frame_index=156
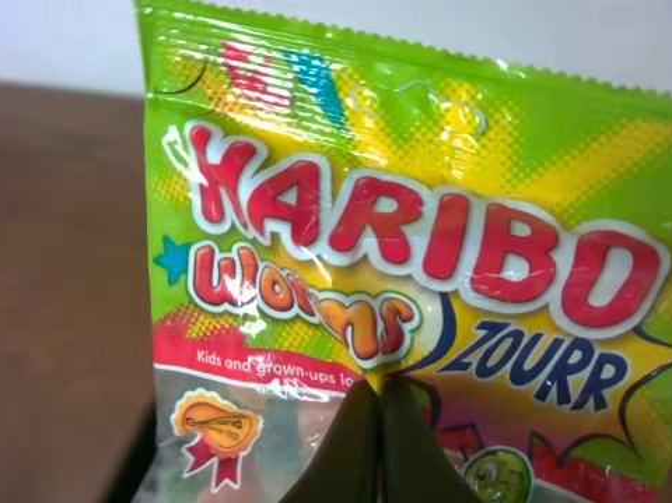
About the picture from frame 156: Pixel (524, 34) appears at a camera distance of 0.376 meters.
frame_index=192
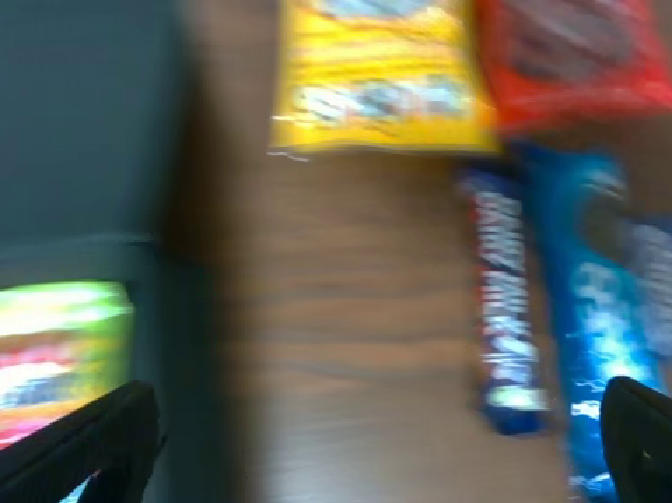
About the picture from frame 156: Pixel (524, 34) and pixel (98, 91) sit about 0.594 meters from each other.
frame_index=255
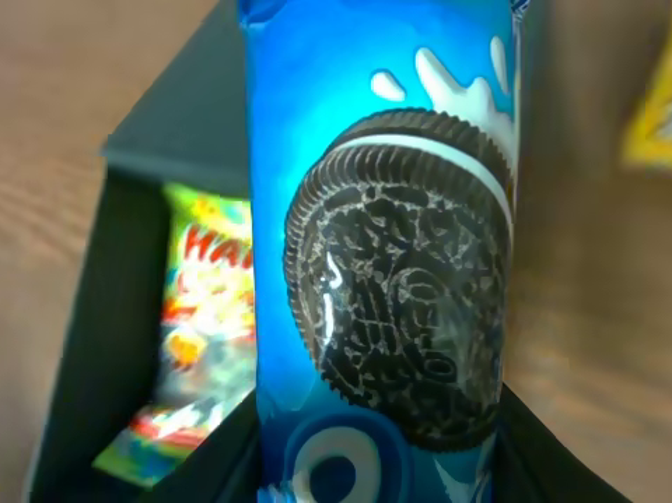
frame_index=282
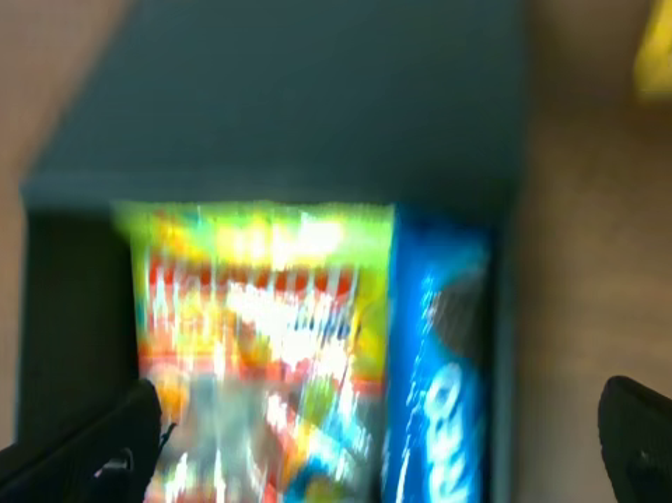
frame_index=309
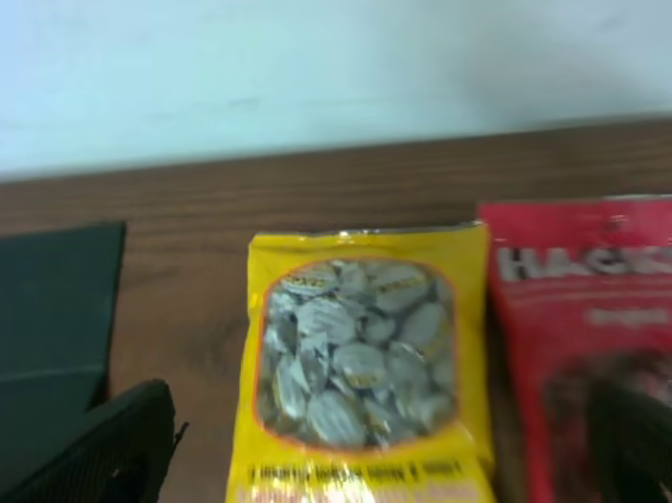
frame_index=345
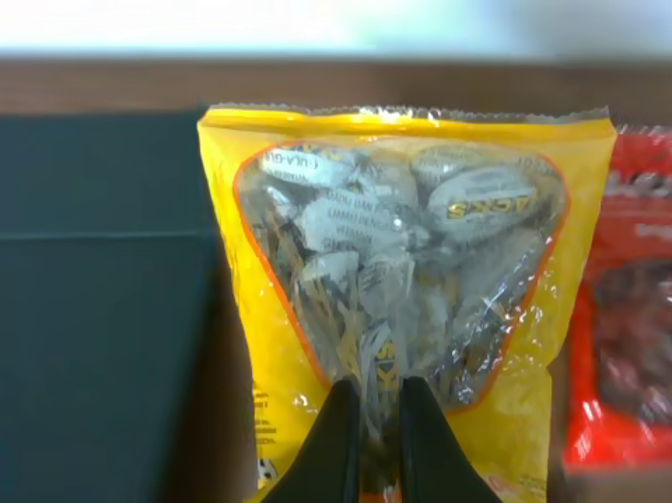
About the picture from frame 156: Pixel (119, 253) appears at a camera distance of 0.498 meters.
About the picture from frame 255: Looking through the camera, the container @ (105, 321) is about 0.264 meters away.
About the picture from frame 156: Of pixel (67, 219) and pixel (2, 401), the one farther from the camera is pixel (67, 219).
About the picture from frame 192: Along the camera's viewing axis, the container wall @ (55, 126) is 0.228 meters out.
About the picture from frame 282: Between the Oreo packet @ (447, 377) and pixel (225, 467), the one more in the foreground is the Oreo packet @ (447, 377).
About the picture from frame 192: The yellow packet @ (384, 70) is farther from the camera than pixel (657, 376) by 0.043 meters.
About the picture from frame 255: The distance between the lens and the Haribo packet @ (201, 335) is 0.300 meters.
